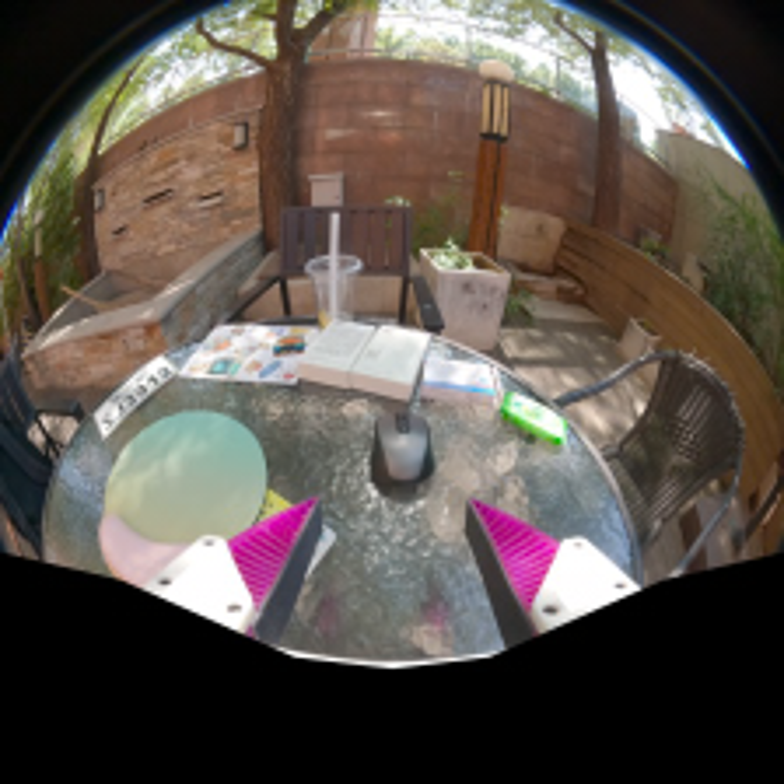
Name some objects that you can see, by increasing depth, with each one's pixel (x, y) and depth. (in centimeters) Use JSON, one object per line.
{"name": "yellow sticky note", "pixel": [271, 505], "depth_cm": 25.8}
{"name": "round pastel mouse pad", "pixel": [194, 474], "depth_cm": 26.7}
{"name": "black computer mouse", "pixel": [400, 456], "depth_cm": 27.6}
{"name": "green plastic packet", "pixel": [516, 407], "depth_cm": 35.4}
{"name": "open book", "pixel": [355, 355], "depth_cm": 39.9}
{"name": "clear plastic cup", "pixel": [316, 267], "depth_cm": 45.3}
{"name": "brown wooden chair", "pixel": [379, 236], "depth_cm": 100.6}
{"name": "white stone planter", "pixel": [470, 302], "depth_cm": 159.6}
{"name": "white stone planter", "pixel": [635, 341], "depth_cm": 178.9}

